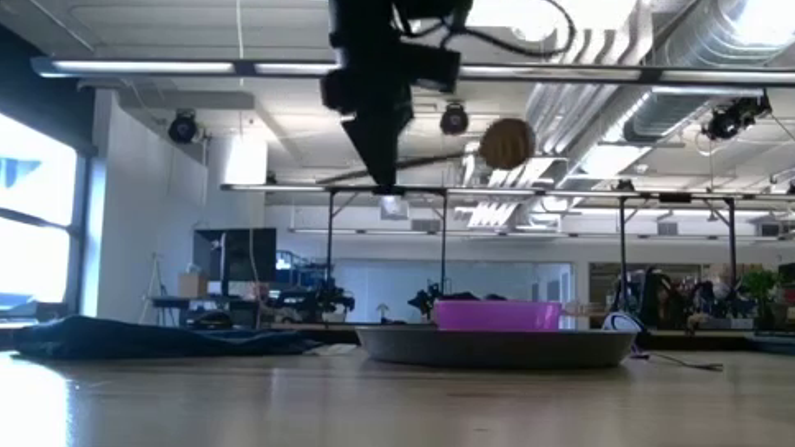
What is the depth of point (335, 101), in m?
0.416
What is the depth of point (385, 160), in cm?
50.1
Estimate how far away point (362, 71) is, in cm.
41.2
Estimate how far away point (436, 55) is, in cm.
47.3
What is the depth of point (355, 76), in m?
0.413
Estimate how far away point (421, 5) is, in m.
0.490
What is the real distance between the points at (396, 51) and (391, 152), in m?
0.087
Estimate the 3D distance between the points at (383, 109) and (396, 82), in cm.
5.8
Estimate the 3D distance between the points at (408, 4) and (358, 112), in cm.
11.9
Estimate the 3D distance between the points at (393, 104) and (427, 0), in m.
0.106
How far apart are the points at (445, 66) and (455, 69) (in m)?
0.010
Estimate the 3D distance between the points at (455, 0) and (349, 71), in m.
0.155
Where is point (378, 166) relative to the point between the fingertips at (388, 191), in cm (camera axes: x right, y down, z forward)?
-0.8, -2.1, -1.5
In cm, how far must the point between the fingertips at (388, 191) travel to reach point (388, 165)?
2.7
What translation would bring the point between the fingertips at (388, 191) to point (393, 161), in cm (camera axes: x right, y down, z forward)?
0.6, -2.5, -1.6
